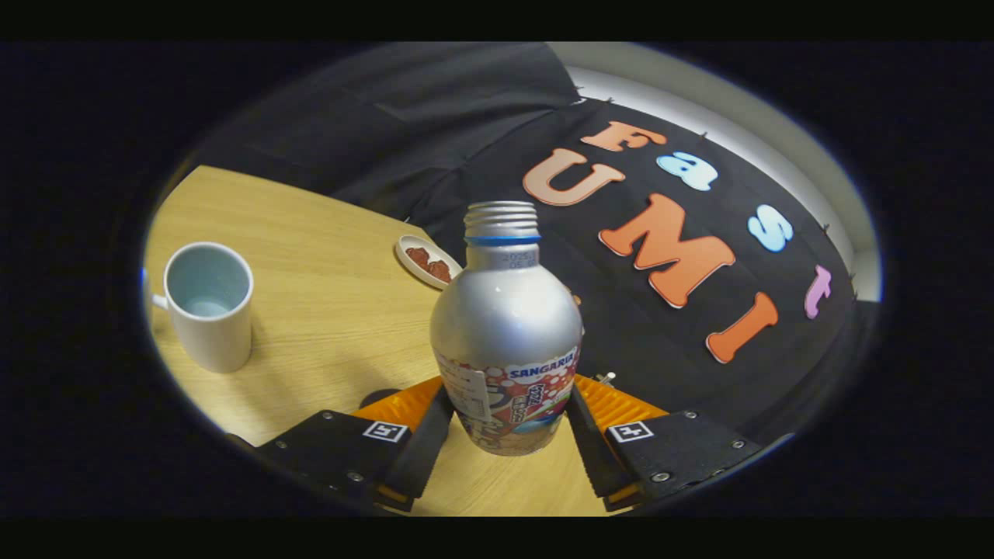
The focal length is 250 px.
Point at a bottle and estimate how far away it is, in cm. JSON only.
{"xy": [505, 315], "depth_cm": 8.8}
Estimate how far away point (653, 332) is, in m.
0.71
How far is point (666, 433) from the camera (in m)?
0.06
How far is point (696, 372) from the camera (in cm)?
62.9
